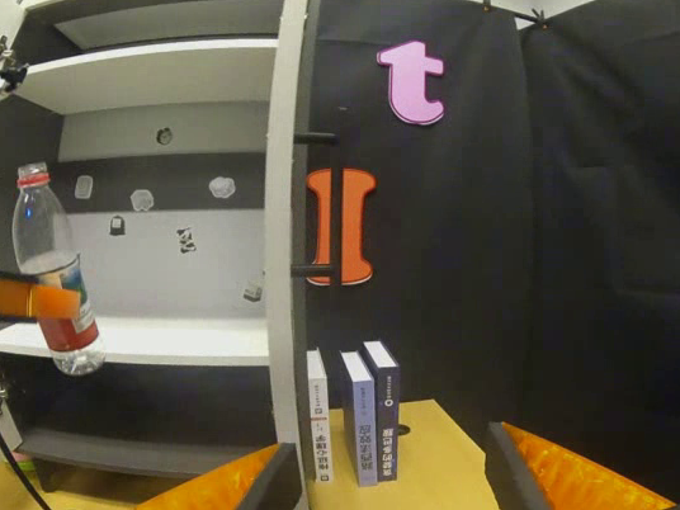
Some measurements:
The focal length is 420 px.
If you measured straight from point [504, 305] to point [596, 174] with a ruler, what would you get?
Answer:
49.1 cm
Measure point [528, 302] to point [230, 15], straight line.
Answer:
110.0 cm
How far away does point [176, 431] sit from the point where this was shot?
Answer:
57.9 cm
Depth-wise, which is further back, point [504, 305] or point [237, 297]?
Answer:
point [504, 305]
